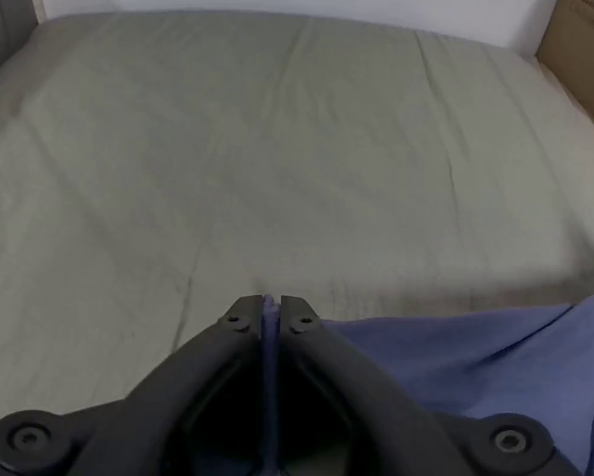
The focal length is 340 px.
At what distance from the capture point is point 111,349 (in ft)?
0.87

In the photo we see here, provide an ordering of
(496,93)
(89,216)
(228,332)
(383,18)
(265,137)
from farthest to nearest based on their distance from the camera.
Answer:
(383,18)
(496,93)
(265,137)
(89,216)
(228,332)

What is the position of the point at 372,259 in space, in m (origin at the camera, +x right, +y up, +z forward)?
(0.078, -0.024, 0.353)

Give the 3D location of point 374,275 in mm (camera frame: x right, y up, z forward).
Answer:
(77, -39, 343)

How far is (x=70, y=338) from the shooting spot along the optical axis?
10.30 inches

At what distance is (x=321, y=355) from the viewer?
0.280 ft

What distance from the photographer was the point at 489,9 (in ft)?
2.34

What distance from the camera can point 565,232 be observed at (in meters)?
0.41

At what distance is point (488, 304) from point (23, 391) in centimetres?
45.7

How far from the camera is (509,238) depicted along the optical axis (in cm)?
38.8

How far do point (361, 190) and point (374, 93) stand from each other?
22.7 centimetres

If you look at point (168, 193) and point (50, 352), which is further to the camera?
point (168, 193)

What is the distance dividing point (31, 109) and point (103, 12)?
46.0cm

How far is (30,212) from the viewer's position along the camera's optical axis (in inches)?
12.52

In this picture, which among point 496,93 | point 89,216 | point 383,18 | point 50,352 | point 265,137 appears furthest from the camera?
point 383,18

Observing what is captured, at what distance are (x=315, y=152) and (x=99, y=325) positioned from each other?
1.053 feet

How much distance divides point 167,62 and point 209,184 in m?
0.31

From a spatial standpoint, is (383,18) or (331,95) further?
(383,18)

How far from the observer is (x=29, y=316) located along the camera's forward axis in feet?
0.86

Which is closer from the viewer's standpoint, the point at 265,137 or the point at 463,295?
the point at 463,295

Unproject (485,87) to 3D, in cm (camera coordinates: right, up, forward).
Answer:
(41.3, 29.4, 60.9)

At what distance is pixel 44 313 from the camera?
0.877 ft

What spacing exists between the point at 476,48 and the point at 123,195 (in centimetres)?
91.5
